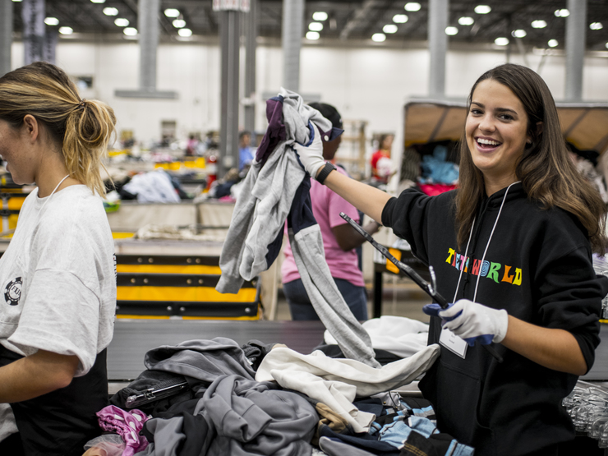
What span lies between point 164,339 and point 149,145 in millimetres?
20291

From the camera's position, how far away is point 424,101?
3.64 meters

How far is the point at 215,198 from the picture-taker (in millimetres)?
6642

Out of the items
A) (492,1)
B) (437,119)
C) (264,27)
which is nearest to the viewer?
(437,119)

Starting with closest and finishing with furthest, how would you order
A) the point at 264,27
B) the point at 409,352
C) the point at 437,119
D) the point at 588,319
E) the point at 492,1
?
1. the point at 588,319
2. the point at 409,352
3. the point at 437,119
4. the point at 492,1
5. the point at 264,27

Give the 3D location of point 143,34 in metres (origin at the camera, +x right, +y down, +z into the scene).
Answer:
(-1.97, -2.38, 6.70)

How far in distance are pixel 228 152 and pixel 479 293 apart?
7276mm

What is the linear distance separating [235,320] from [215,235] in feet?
7.44

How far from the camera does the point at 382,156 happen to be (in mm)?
9628

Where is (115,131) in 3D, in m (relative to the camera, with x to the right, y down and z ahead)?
(-0.54, -0.28, 1.58)

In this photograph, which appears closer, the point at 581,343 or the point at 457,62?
the point at 581,343

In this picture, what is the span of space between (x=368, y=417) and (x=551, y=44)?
9116mm

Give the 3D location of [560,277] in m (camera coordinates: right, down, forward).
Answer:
(0.58, 0.11, 1.25)

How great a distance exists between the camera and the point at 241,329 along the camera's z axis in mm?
2635

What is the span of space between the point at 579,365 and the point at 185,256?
302cm

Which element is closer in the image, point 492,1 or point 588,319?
point 588,319

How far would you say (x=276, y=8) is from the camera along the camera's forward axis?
21755 mm

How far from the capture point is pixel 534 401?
1312 mm

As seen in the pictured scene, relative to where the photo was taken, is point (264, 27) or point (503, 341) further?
point (264, 27)

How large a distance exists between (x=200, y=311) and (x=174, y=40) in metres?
23.8

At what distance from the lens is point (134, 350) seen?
2.35 metres

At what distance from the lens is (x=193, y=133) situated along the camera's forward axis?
21.8m

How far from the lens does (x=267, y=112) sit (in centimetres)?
180
